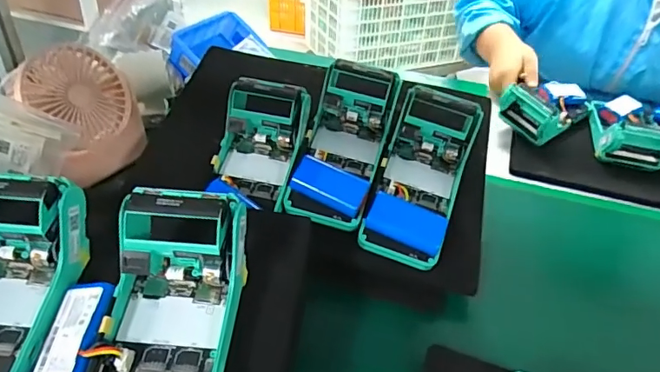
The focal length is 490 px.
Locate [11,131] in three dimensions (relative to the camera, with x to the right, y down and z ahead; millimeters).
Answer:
(-280, -48, 429)

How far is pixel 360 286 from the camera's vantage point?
44.3 centimetres

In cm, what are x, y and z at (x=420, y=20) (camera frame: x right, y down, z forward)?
(37.3, -68.0, 200.6)

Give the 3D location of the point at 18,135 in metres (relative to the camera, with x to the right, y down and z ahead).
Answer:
(-0.277, -0.045, 0.434)

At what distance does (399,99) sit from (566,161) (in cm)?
30.1

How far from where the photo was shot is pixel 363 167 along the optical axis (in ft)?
1.58

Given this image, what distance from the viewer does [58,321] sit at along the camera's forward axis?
306 mm

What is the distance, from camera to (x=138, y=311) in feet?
1.04

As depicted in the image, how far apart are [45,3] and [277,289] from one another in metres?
0.63

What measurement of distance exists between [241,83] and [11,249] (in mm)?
238

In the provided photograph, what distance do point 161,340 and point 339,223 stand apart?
0.596 ft

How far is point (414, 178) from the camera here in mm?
480

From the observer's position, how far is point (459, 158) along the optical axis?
478 mm

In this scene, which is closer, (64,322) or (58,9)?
(64,322)

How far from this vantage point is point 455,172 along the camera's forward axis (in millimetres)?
484

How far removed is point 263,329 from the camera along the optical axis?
0.32 m

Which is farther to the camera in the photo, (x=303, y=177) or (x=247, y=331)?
(x=303, y=177)

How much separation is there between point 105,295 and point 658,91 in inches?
35.16

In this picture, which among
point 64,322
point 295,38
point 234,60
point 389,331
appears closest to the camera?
point 64,322

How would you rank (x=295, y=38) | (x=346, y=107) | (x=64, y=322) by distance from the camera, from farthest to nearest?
(x=295, y=38), (x=346, y=107), (x=64, y=322)

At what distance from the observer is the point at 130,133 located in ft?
1.86

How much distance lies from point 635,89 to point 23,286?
0.90m

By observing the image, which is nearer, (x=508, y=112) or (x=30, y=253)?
(x=30, y=253)
